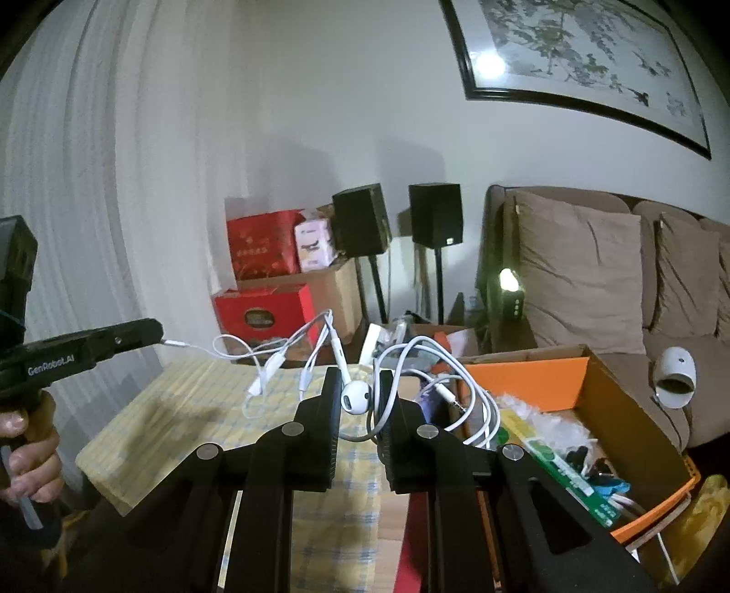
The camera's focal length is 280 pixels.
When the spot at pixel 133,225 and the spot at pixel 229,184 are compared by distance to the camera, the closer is the spot at pixel 133,225.
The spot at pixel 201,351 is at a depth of 740 mm.
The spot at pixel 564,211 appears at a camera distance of 720 mm.
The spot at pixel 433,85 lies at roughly 871 mm from the camera.
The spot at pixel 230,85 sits 764 mm from the camera.
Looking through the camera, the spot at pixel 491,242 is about 1016 mm away.
